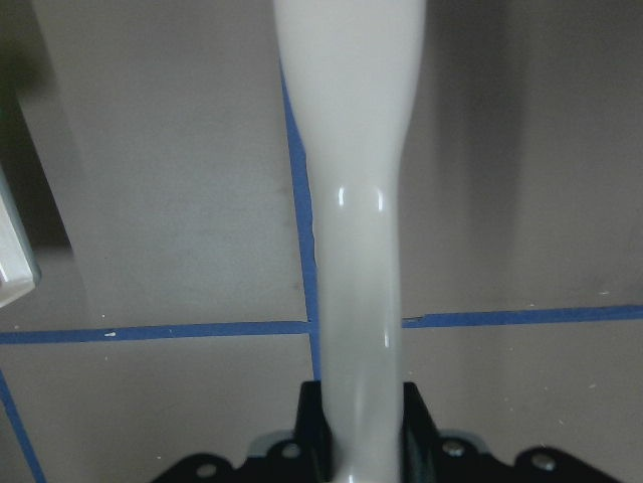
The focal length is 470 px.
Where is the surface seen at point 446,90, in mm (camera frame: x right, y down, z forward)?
(65, -81, 247)

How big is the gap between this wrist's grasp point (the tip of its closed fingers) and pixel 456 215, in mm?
149

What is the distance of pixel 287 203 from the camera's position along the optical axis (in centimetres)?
27.6

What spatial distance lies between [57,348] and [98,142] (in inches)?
6.16

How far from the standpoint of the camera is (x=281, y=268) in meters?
0.293

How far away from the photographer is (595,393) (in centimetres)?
31.1

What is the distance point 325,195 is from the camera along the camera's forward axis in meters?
0.122

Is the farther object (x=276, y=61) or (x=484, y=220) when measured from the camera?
(x=484, y=220)

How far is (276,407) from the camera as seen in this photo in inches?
13.16

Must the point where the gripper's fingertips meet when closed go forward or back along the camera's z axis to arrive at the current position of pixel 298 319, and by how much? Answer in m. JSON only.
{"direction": "forward", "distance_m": 0.145}

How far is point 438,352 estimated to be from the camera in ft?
1.009

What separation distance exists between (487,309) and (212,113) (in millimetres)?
203

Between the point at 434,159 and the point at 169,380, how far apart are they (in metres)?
0.236

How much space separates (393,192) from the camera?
0.123 m

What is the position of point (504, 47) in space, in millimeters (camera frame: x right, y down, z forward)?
(93, -100, 237)

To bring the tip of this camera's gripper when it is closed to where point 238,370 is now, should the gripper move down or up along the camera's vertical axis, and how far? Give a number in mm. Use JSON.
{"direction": "down", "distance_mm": 31}

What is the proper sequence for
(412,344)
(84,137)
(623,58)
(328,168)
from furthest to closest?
(412,344) → (84,137) → (623,58) → (328,168)

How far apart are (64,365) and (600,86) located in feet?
1.254

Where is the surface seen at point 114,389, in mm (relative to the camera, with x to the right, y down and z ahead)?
(-152, 107, 339)

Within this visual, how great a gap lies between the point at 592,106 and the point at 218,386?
29.1cm

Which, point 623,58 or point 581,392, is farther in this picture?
point 581,392

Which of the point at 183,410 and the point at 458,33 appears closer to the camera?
the point at 458,33

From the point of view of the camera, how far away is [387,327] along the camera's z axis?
12.3 centimetres

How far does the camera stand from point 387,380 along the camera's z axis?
12.5 cm

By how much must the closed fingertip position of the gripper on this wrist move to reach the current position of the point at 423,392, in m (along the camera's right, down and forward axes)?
(0.057, 0.045, 0.160)

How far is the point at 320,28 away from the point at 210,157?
170 mm

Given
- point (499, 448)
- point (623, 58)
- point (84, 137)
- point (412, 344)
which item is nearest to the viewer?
point (623, 58)
